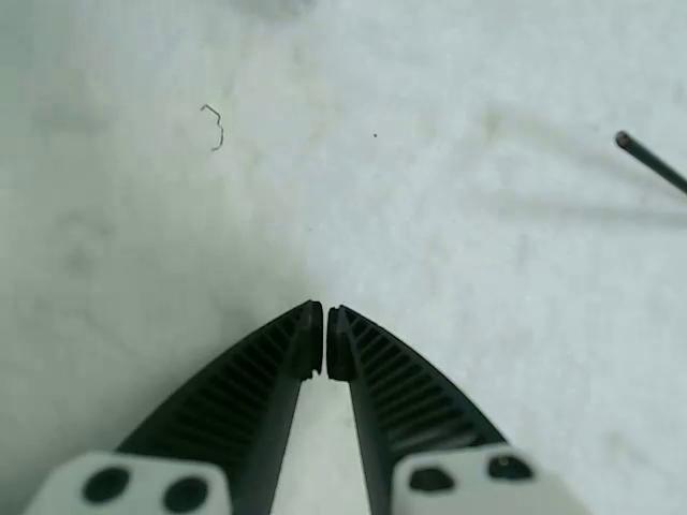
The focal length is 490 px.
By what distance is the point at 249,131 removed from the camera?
0.471 ft

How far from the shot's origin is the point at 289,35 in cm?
14.8

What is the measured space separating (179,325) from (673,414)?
0.495ft

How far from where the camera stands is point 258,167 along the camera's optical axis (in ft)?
0.467

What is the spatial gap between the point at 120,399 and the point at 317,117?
97 millimetres

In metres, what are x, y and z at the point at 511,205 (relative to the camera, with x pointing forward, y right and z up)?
(0.150, 0.053, 0.014)

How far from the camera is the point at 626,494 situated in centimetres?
14.7

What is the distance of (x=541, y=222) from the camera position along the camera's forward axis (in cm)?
15.0

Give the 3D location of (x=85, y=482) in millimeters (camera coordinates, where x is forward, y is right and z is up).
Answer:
(72, -37, -34)

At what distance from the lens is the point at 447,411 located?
0.301 feet

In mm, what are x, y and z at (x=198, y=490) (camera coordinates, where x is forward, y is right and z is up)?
(73, -21, -36)

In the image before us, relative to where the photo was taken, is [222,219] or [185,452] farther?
[222,219]

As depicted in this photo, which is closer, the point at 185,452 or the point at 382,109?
the point at 185,452

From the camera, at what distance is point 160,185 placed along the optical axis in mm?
140

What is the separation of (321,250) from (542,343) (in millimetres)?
72

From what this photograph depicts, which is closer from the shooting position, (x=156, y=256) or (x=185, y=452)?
(x=185, y=452)

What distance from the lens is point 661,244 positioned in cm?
15.3

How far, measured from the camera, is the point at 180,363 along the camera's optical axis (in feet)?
0.445

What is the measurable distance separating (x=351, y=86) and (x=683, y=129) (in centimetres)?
11.0

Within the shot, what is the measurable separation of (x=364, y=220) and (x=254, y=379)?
0.061m

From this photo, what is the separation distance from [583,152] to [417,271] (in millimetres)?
66
